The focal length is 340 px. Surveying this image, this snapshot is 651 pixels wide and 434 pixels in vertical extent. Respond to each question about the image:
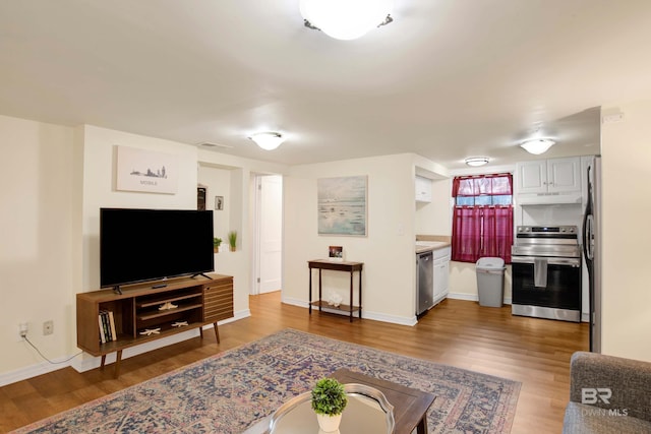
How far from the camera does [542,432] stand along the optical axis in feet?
7.21

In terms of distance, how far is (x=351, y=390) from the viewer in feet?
6.43

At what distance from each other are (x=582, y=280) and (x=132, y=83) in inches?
226

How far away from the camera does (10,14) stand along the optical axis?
147 cm

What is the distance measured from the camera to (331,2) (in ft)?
4.19

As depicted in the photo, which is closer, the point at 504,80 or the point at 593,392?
the point at 593,392

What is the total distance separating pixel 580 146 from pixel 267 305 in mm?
4895

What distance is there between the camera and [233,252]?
4.76 metres

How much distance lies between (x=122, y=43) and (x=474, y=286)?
234 inches

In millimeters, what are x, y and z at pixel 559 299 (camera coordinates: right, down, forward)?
(3296, 1158, 4746)

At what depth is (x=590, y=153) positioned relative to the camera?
461 cm

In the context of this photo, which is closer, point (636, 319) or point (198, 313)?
point (636, 319)

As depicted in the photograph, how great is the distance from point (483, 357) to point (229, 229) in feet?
11.9

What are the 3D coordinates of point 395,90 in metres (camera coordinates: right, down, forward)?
(0.48, -0.88, 2.35)

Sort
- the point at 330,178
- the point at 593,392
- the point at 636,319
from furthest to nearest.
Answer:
the point at 330,178 → the point at 636,319 → the point at 593,392

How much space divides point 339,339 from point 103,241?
2620mm

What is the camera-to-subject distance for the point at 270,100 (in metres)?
2.53

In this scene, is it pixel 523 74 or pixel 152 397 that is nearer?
pixel 523 74

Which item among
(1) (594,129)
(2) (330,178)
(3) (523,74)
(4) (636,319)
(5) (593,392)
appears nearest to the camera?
(5) (593,392)

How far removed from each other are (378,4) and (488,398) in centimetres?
278

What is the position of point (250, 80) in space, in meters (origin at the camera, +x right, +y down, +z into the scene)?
(-0.48, -0.88, 2.19)

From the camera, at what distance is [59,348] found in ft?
10.6

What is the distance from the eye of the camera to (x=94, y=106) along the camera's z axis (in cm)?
267
